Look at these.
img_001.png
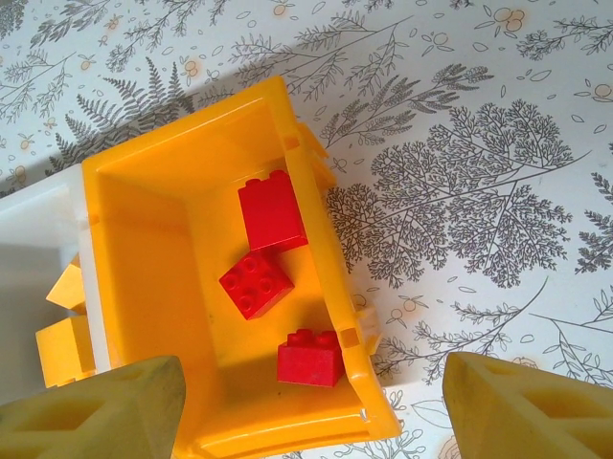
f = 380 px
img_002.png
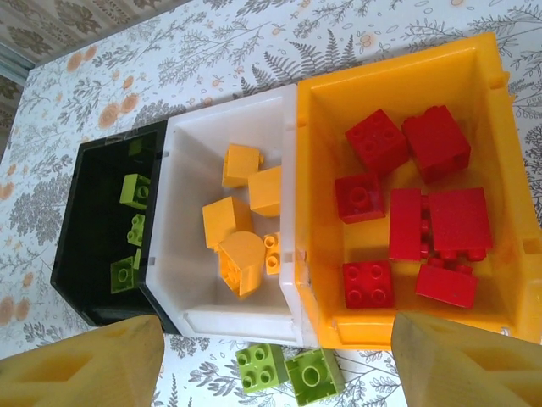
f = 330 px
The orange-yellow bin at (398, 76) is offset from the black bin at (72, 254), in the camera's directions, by 0.27 metres right, 0.13 metres up and 0.10 metres back.
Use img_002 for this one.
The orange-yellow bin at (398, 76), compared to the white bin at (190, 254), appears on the right side in the image.
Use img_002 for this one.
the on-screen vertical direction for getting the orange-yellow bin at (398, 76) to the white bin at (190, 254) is down
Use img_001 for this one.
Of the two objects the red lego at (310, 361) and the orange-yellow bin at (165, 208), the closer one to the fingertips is the red lego.
